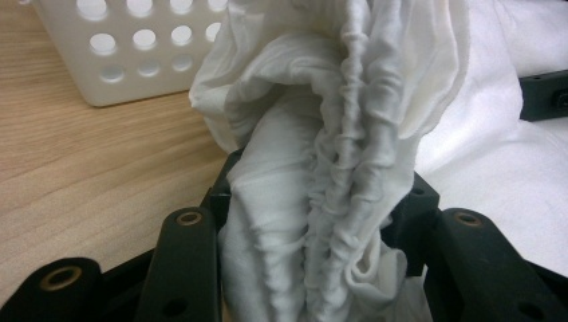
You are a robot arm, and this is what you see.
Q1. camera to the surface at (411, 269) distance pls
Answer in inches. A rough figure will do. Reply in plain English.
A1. Roughly 3in from the viewpoint.

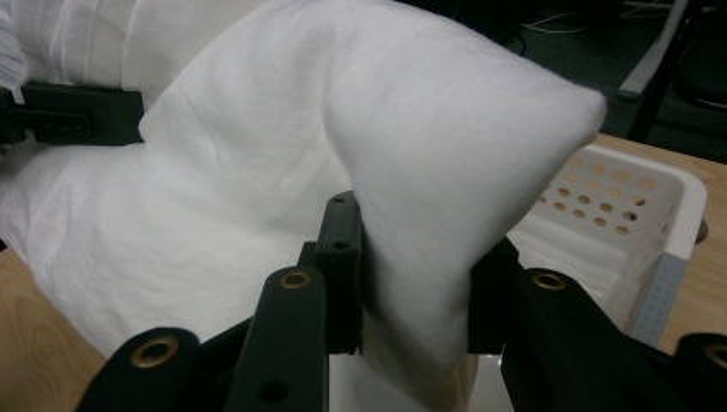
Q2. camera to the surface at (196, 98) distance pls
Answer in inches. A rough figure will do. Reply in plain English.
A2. Roughly 6in from the viewpoint.

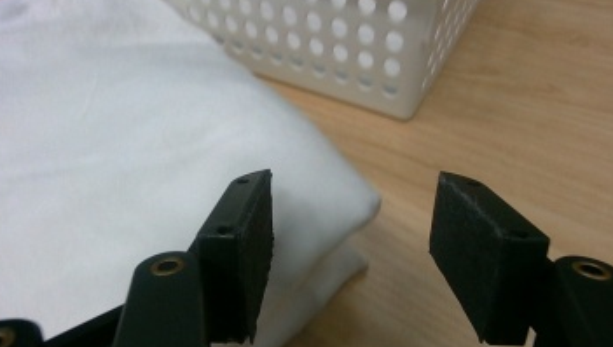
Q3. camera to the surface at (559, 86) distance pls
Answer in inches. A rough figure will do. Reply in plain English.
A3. Roughly 9in from the viewpoint.

